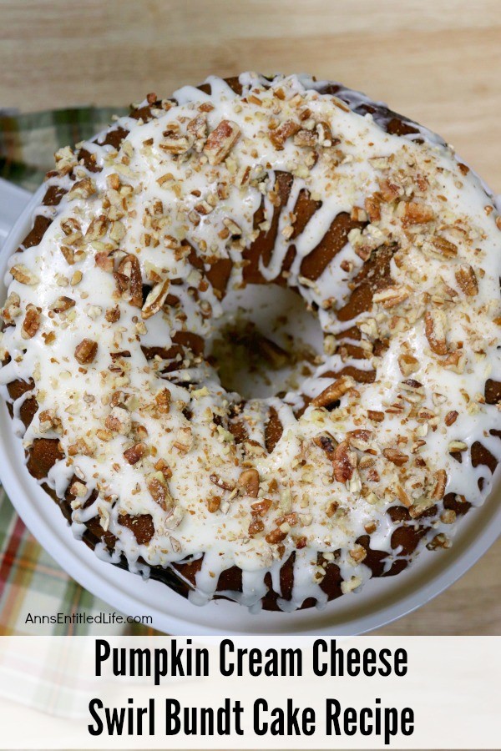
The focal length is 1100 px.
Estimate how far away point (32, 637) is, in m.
0.591
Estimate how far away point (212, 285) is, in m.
0.511
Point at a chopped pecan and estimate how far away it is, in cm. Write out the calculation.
Location: (130, 279)
Edges: (126, 255), (135, 307)
Apparent size = sqrt((135 - 126)^2 + (307 - 255)^2) = 53 px
Real size: about 2.3 cm
Depth = focal length * real size / apparent size = 1100 * 2.3 / 53 = 47.7 cm
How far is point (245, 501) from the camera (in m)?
0.475
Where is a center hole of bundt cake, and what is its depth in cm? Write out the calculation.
Location: (265, 341)
Edges: (240, 394), (290, 289)
Apparent size = sqrt((290 - 240)^2 + (394 - 289)^2) = 116 px
Real size: about 6.0 cm
Depth = focal length * real size / apparent size = 1100 * 6.0 / 116 = 56.9 cm
